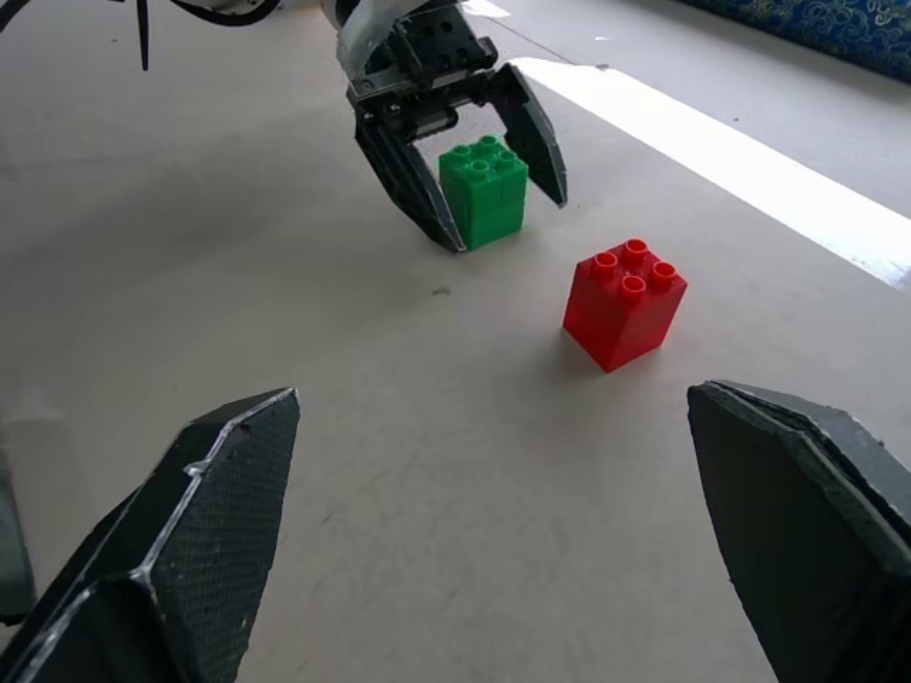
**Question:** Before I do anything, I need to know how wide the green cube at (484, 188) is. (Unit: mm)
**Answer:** Maybe 38 mm.

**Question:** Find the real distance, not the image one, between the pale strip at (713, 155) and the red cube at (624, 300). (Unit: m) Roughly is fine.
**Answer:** Around 0.18 m.

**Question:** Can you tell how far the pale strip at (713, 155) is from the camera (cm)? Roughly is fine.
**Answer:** Somewhere near 32 cm.

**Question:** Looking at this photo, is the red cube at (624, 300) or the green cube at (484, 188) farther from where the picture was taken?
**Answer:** The green cube is further away.

